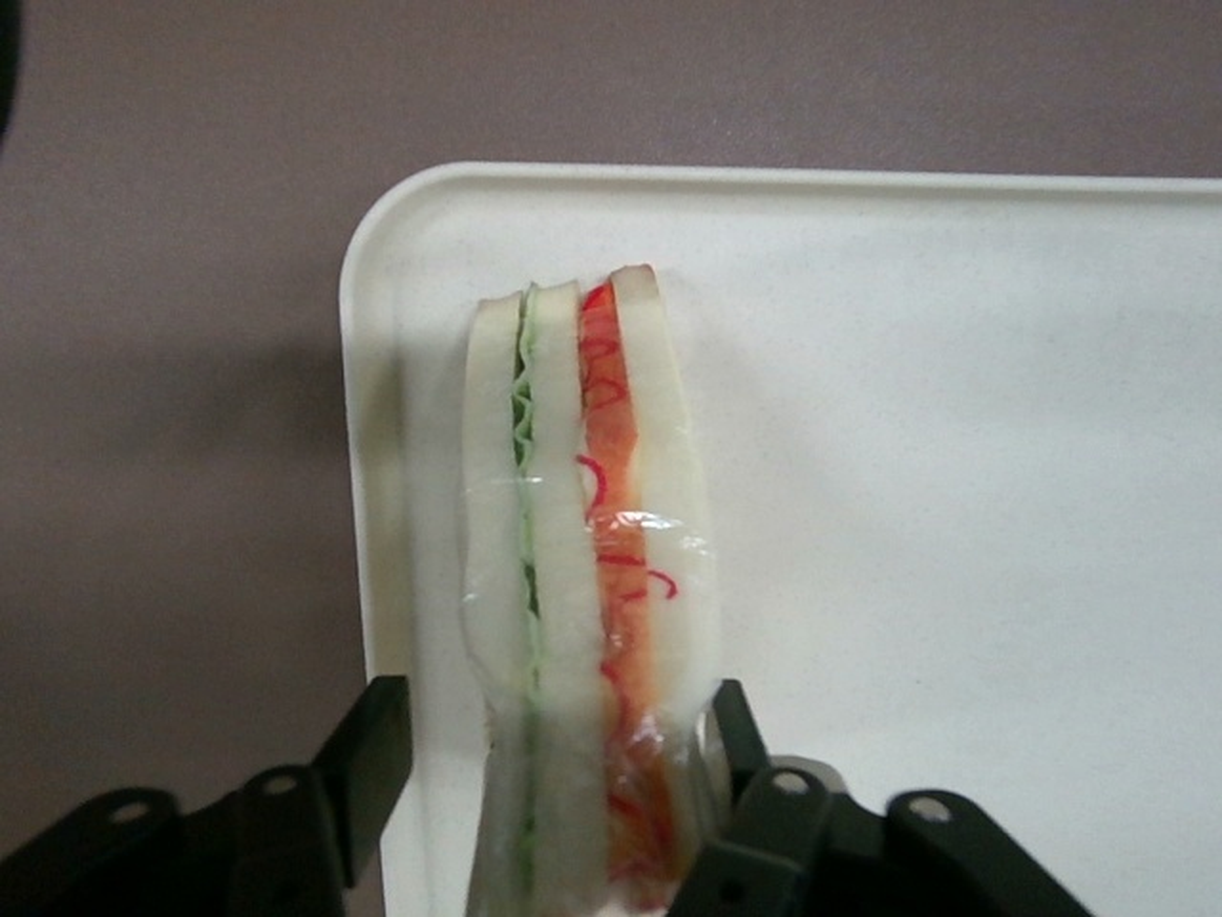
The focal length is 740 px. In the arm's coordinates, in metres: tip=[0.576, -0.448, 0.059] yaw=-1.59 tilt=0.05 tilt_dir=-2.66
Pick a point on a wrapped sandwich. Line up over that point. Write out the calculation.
Wrapped sandwich: pixel (581, 614)
Spot straight below the gripper: (561, 705)
Gap right in the picture ~ 0.005 m
Gap up in the picture ~ 0.030 m
Picture right, in the arm's axes = (cos(yaw), sin(yaw)) = (cos(-1.59), sin(-1.59)) = (-0.019, -1.000)
Picture up, in the arm's axes = (-sin(yaw), cos(yaw)) = (1.000, -0.019)
Move = gap right * picture right + gap up * picture up = 0.005 * (-0.019, -1.000) + 0.030 * (1.000, -0.019) = (0.030, -0.006) m
Goal = tip + move = (0.576, -0.448) + (0.030, -0.006) = (0.606, -0.454) m
Distance to move = sqrt(0.030**2 + (-0.006)**2) = 0.031 m
Already lined up (within 0.02 m)? 0.031 >= 0.02, so no
